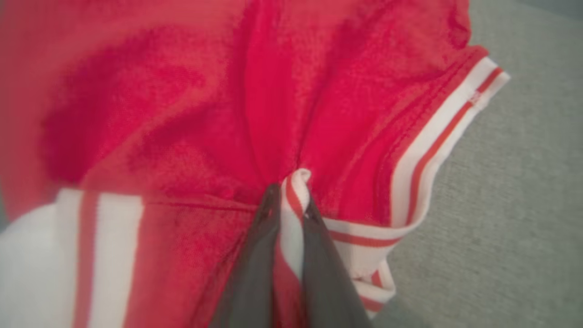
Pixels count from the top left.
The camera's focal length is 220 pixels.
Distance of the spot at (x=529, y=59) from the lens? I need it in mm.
132
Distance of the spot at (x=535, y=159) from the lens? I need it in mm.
107
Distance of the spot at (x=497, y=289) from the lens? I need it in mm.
89
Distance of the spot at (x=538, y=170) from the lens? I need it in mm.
105
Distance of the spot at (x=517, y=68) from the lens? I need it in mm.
128
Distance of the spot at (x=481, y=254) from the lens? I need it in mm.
94
